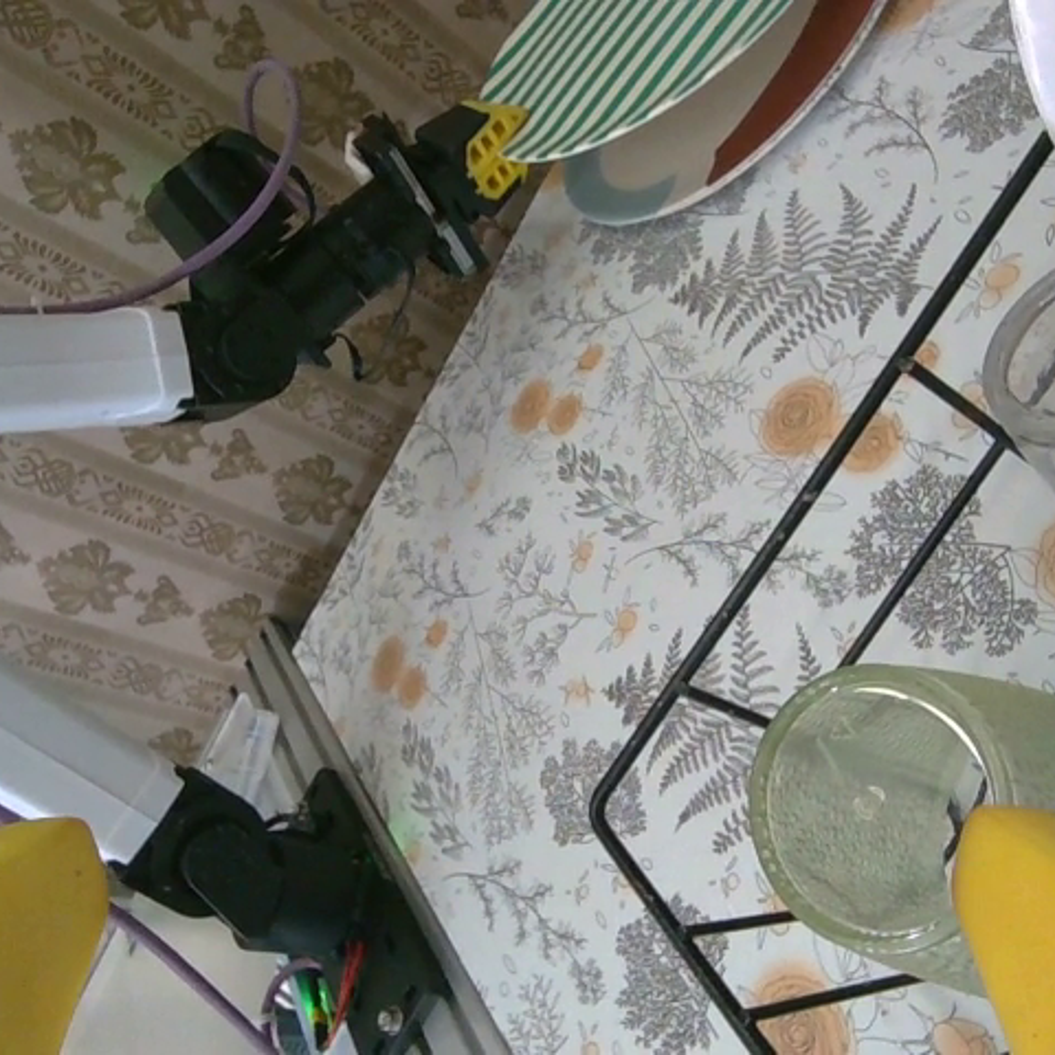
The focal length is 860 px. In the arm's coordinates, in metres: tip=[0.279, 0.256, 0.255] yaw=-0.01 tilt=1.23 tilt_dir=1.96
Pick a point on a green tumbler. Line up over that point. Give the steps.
Green tumbler: pixel (884, 825)
Spot straight below the gripper: (952, 947)
Offset right in the picture ≈ -0.008 m
Offset up in the picture ≈ 0.025 m
Picture right, in the arm's axes = (cos(yaw), sin(yaw)) = (cos(-0.01), sin(-0.01)) = (1.000, -0.010)
Picture up, in the arm's axes = (-sin(yaw), cos(yaw)) = (0.010, 1.000)
Move = offset right × picture right + offset up × picture up = -0.008 × (1.000, -0.010) + 0.025 × (0.010, 1.000) = (-0.008, 0.025) m
Target = tip + move = (0.279, 0.256) + (-0.008, 0.025) = (0.271, 0.281) m
Distance to move = √((-0.008)² + 0.025²) = 0.026 m
Lined up to begin with (within 0.02 m)? 0.026 ≥ 0.02, so no
